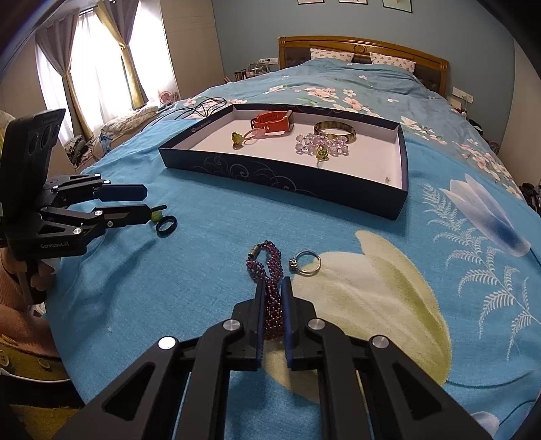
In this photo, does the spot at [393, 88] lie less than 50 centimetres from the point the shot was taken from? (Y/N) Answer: N
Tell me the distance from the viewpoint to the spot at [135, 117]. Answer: 157.8 centimetres
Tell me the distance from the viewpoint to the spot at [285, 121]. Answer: 26.7 centimetres
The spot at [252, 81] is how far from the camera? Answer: 110.6 centimetres
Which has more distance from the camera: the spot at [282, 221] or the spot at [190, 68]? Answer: the spot at [190, 68]
